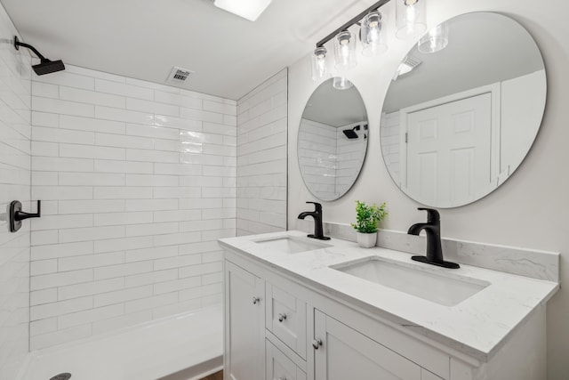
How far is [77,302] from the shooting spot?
7.00 ft

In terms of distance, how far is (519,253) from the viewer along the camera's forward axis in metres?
0.94

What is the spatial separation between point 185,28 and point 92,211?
1.60 m

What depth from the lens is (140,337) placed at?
7.30 ft

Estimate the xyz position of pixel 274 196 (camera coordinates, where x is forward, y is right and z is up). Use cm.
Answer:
(228, -9, -5)

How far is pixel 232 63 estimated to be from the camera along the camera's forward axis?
83.3 inches

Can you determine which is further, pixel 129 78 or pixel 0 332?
pixel 129 78

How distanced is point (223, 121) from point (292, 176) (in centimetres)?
118

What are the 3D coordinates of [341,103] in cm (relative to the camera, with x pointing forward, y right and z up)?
(168, 36, 54)

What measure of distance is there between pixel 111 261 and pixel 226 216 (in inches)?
41.8

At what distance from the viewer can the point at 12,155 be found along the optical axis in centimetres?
158

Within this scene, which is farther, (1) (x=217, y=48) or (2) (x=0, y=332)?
(1) (x=217, y=48)

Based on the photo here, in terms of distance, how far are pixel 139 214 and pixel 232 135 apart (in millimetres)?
1193

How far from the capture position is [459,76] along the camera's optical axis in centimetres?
112

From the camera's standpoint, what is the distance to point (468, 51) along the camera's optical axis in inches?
43.3

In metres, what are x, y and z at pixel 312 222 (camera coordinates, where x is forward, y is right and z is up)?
(1.89, 0.20, -0.22)

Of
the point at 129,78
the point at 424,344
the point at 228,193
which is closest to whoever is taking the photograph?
the point at 424,344

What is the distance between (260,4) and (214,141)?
1549 millimetres

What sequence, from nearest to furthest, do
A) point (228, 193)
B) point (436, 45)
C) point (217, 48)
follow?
point (436, 45) → point (217, 48) → point (228, 193)

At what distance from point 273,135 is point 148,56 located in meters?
1.10

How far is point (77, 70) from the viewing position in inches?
84.7

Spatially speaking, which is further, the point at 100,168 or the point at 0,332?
the point at 100,168

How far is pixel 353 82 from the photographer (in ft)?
5.24
